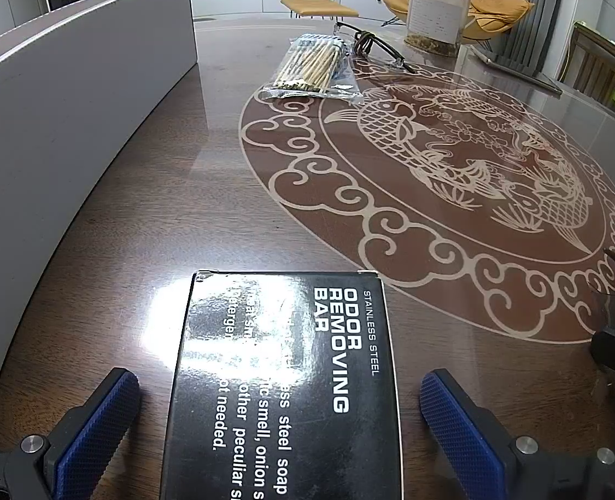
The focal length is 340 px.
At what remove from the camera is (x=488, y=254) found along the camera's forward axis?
0.519 feet

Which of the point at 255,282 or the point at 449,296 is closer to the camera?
the point at 255,282

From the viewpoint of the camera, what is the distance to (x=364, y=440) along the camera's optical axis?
3.17 inches

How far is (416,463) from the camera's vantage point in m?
0.096

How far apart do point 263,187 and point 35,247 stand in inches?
4.81

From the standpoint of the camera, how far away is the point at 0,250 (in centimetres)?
9.9

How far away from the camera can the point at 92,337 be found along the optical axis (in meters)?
0.115

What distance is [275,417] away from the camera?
8.3cm

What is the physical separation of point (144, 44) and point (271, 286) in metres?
0.211

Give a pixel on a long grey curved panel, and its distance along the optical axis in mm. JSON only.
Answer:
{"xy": [12, 160], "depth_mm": 100}

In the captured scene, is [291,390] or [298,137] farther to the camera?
[298,137]

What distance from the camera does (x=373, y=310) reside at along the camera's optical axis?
107mm

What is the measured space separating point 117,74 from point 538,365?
0.929 feet

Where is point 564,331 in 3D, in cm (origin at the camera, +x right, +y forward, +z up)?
(13.3, 13.2, -3.8)

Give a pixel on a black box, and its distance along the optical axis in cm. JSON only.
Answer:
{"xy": [286, 422], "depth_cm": 8.3}

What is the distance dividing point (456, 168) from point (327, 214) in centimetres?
10.4

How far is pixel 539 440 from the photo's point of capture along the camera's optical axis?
0.099 meters

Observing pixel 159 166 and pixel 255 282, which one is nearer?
pixel 255 282

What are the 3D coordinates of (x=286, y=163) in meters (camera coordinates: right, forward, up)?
(-0.012, 0.189, 0.050)
